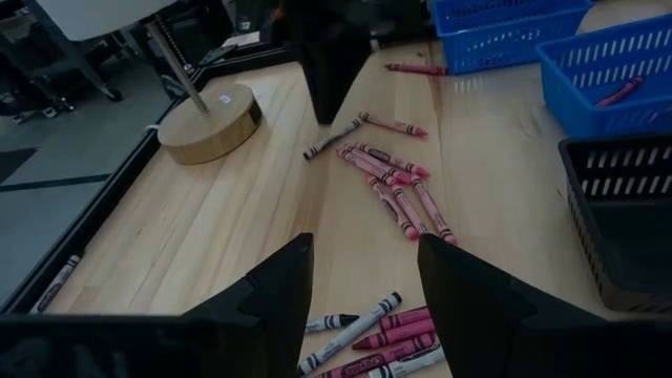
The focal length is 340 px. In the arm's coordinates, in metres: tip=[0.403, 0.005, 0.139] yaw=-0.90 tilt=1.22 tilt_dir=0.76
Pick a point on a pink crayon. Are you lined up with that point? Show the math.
Pink crayon: at (421, 342)
Spot straight below the gripper: below the image
Offset right in the image ~ 0.010 m
Offset up in the image ~ 0.028 m
Image right, in the arm's axes = (cos(yaw), sin(yaw)) = (cos(-0.90), sin(-0.90)) = (0.622, -0.783)
Image up, in the arm's axes = (-sin(yaw), cos(yaw)) = (0.783, 0.622)
Move = offset right * image right + offset up * image up = 0.010 * (0.622, -0.783) + 0.028 * (0.783, 0.622) = (0.028, 0.010) m
New position = tip + move = (0.403, 0.005) + (0.028, 0.010) = (0.431, 0.015) m
Distance to move = sqrt(0.028**2 + 0.010**2) = 0.030 m
Lined up (within 0.02 m)? 0.030 >= 0.02, so no
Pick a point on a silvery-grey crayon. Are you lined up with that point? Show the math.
Silvery-grey crayon: at (55, 287)
Spot straight below the gripper: below the image
Offset right in the image ~ -0.334 m
Offset up in the image ~ 0.122 m
Image right, in the arm's axes = (cos(yaw), sin(yaw)) = (cos(-0.90), sin(-0.90)) = (0.622, -0.783)
Image up, in the arm's axes = (-sin(yaw), cos(yaw)) = (0.783, 0.622)
Move = offset right * image right + offset up * image up = -0.334 * (0.622, -0.783) + 0.122 * (0.783, 0.622) = (-0.112, 0.337) m
New position = tip + move = (0.403, 0.005) + (-0.112, 0.337) = (0.291, 0.342) m
Distance to move = sqrt((-0.112)**2 + 0.337**2) = 0.355 m
Lined up (within 0.02 m)? 0.355 >= 0.02, so no
